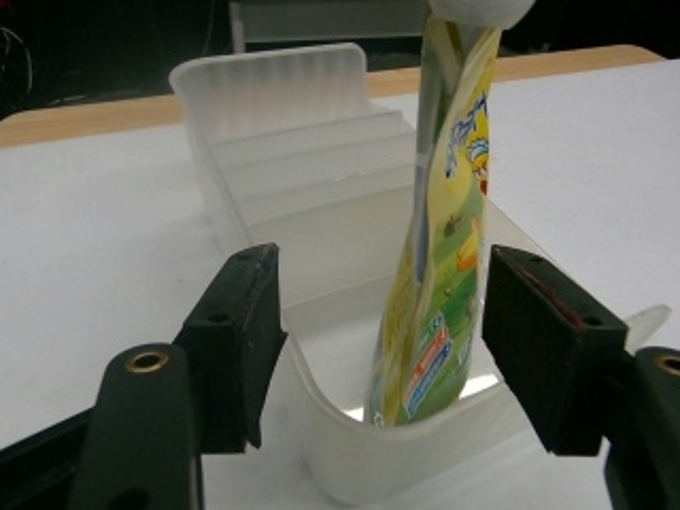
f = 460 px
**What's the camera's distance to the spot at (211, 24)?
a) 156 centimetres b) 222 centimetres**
a) 156 centimetres

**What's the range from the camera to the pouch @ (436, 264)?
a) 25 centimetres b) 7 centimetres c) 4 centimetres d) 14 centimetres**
d) 14 centimetres

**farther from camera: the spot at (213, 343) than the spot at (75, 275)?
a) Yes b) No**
b) No

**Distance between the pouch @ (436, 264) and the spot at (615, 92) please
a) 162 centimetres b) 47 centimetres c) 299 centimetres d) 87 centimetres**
b) 47 centimetres

